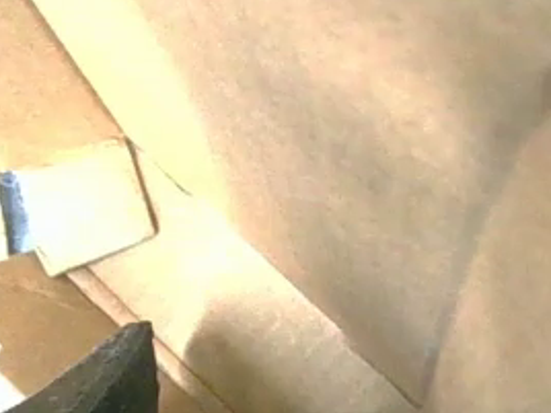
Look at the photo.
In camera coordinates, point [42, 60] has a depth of 141 millimeters.
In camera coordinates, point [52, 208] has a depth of 168 millimeters.
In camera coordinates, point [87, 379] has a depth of 115 millimeters.
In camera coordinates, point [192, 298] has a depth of 164 millimeters.
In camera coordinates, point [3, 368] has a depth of 161 millimeters.
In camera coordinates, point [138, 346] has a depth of 134 millimeters.
